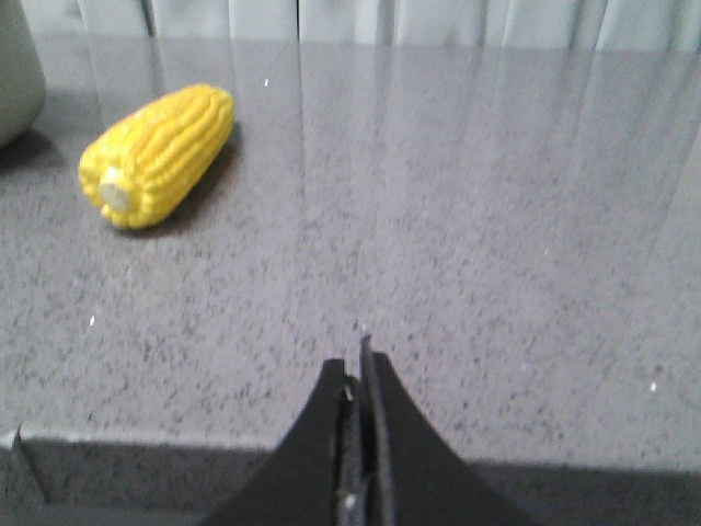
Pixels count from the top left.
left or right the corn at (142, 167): left
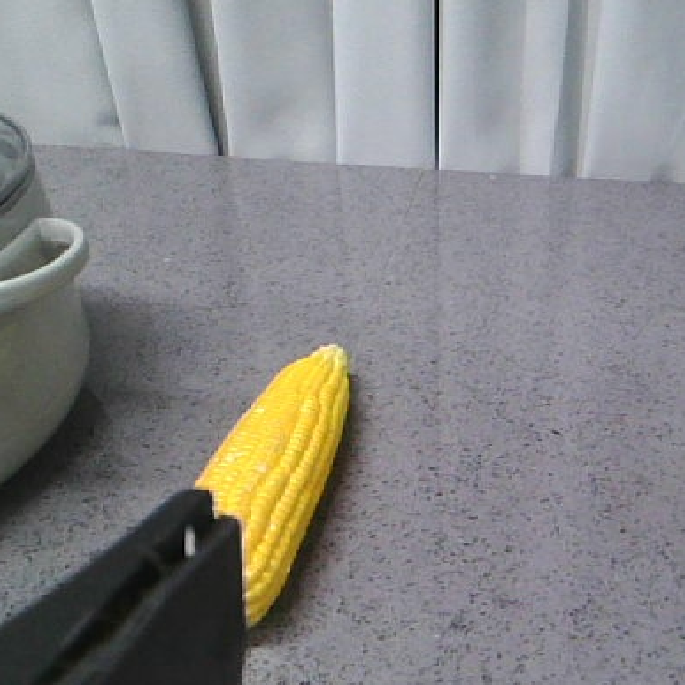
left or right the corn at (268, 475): left
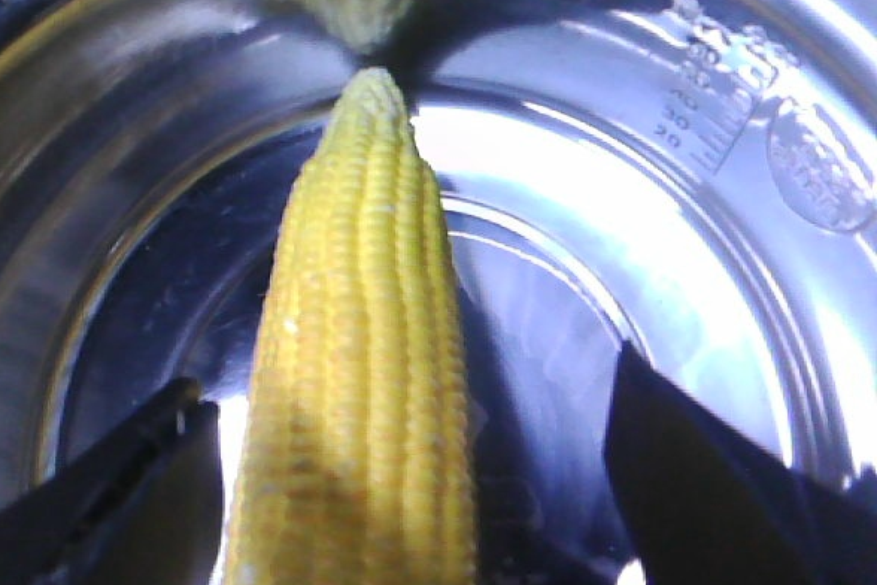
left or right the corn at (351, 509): left
